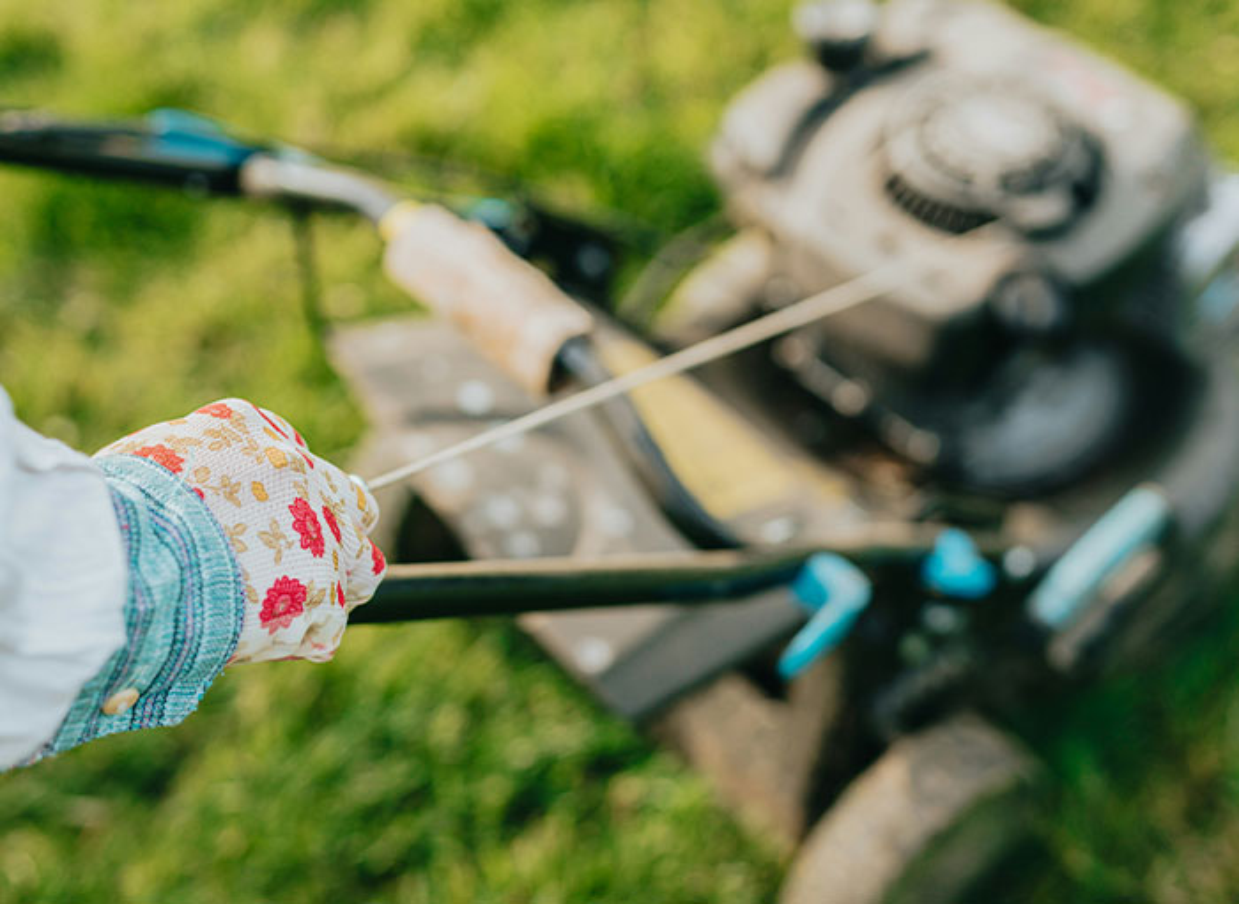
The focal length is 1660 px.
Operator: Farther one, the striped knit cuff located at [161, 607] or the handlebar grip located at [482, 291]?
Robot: Probably the handlebar grip.
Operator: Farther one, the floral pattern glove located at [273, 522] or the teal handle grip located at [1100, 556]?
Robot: Probably the teal handle grip.
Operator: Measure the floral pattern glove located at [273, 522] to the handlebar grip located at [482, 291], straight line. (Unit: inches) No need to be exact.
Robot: Approximately 11 in.
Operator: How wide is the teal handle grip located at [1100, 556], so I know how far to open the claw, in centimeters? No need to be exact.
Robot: Somewhere near 3 cm.
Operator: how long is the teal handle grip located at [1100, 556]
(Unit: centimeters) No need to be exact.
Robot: Maybe 12 cm.
